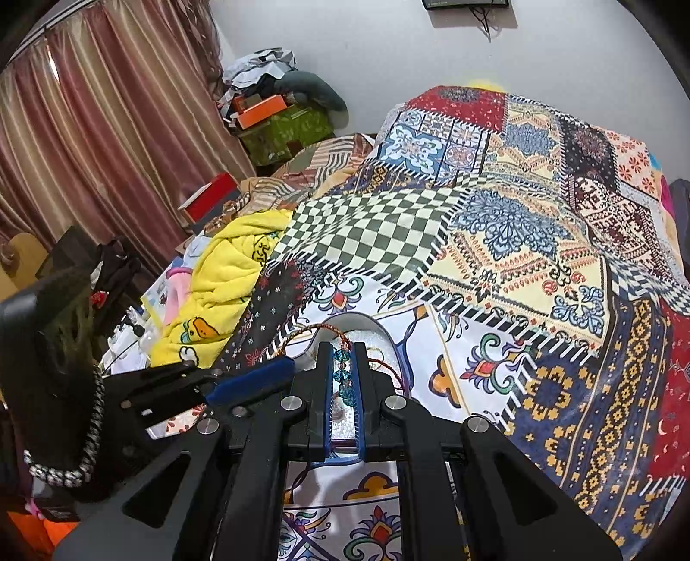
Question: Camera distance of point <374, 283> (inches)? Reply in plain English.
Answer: Somewhere near 9.3 in.

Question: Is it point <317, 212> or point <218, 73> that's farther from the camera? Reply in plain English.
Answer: Point <218, 73> is farther.

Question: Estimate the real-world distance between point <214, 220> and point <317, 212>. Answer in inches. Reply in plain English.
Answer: Estimated: 25.8 in.

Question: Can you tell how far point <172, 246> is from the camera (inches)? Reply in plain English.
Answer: Estimated at 57.2 in.

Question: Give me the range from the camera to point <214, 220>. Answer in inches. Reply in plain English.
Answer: Roughly 34.3 in from the viewpoint.

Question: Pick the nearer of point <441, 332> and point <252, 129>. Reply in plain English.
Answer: Point <441, 332> is nearer the lens.

